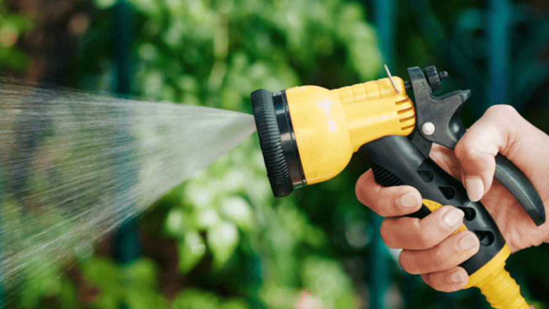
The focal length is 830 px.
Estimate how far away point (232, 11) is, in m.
0.55
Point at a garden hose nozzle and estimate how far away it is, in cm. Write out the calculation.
Pixel: (392, 155)
Edge pixels: (257, 91), (541, 223)
Span in the image = sqrt((541 - 257)^2 + (223 - 91)^2) = 313 px
True span: about 16.2 cm
Distance from the camera = focal length * true span / span in the image = 830 * 16.2 / 313 = 43.0 cm
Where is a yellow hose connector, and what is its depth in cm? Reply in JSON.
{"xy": [499, 287], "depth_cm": 44.2}
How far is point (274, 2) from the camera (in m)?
0.56
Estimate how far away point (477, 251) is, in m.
0.43
